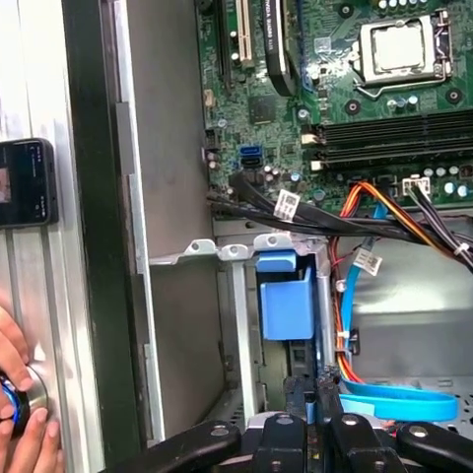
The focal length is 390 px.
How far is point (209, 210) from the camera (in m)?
0.321
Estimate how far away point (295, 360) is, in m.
0.180
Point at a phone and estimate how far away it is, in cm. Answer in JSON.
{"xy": [13, 192], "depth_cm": 35.7}
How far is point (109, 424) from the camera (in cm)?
17.1
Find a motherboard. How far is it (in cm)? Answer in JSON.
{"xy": [394, 94], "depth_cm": 29.6}
